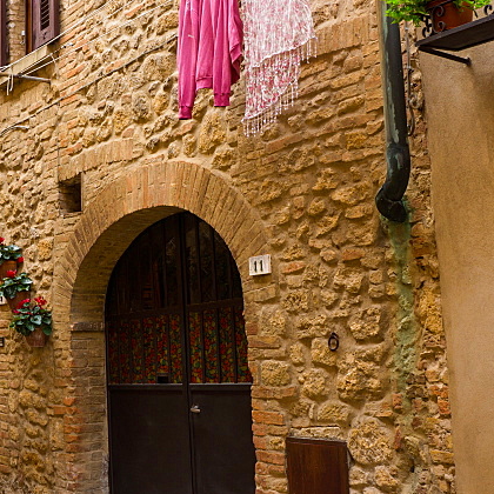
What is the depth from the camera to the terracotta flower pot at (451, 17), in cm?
376.2
